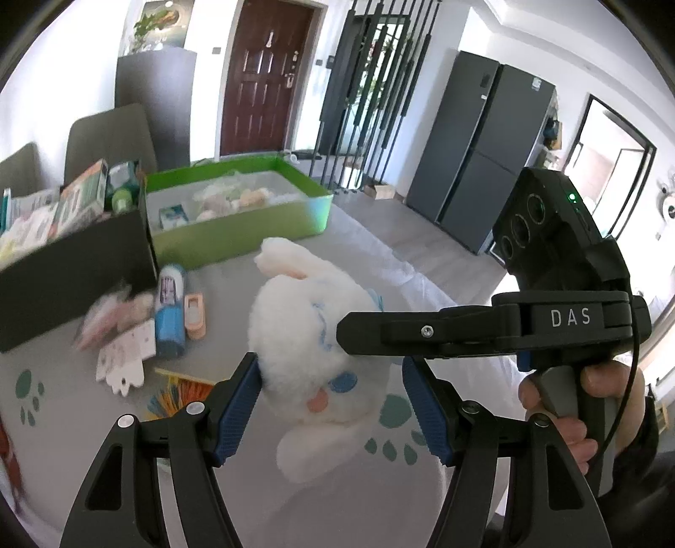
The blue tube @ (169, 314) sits 20.6 cm from the camera.
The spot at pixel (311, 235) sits 39.9 cm from the camera.
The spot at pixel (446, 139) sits 183.1 cm from the camera.
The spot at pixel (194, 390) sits 16.9 cm from the camera.
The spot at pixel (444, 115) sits 174.0 cm from the camera.
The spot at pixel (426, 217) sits 230.1 cm from the camera.
